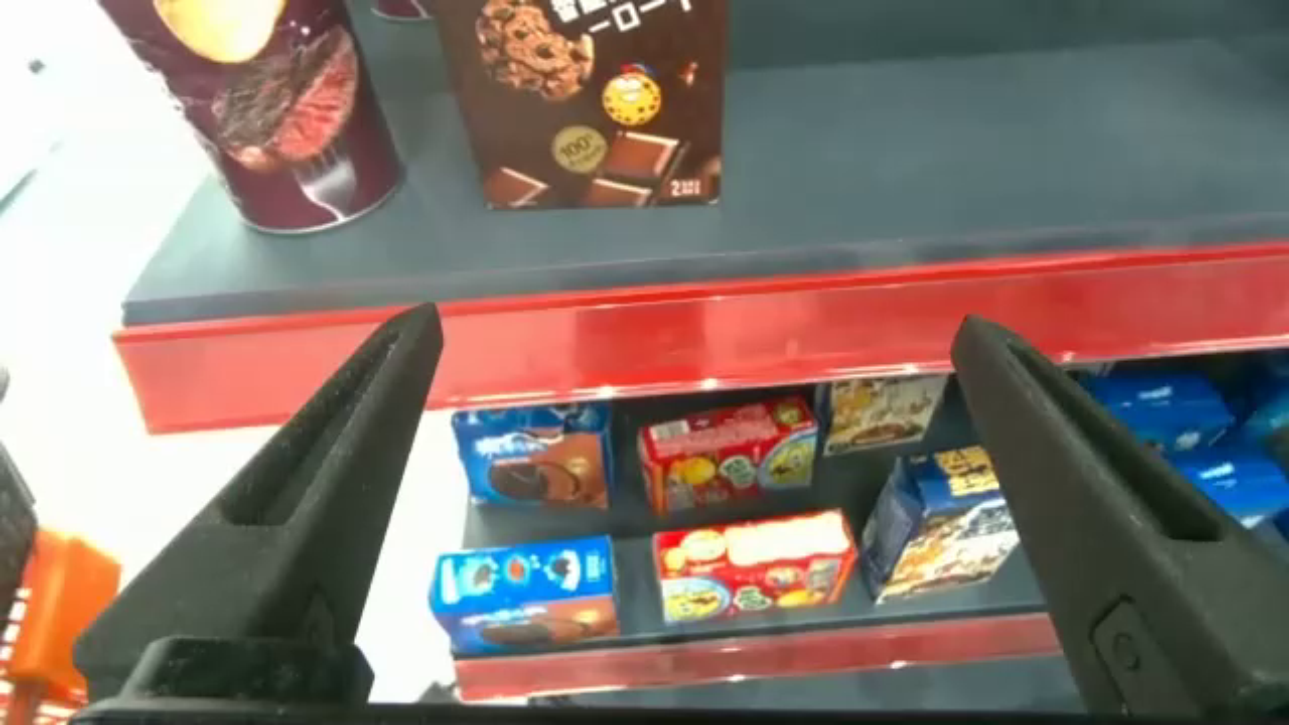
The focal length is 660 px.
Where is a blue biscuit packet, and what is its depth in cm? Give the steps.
Location: (520, 597)
Opposite edges: (432, 608), (612, 587)
Apparent span = √((612 − 432)² + (608 − 587)²) = 181 px
Actual span ≈ 14.2 cm
Distance from the camera = focal length × actual span / apparent span = 660 × 14.2 / 181 = 51.8 cm
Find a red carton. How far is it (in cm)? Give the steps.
Location: (768, 564)
Opposite edges: (659, 579), (857, 553)
Apparent span = √((857 − 659)² + (579 − 553)²) = 200 px
Actual span ≈ 16.2 cm
Distance from the camera = focal length × actual span / apparent span = 660 × 16.2 / 200 = 53.5 cm
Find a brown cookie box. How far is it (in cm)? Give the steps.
Location: (579, 148)
Opposite edges: (460, 104), (722, 104)
Apparent span = 722 − 460 = 262 px
Actual span ≈ 9.7 cm
Distance from the camera = focal length × actual span / apparent span = 660 × 9.7 / 262 = 24.4 cm
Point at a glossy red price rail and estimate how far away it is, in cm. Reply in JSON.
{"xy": [681, 339], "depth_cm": 25.5}
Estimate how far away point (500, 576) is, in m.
0.529
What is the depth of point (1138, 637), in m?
0.078
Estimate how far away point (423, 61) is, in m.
0.354
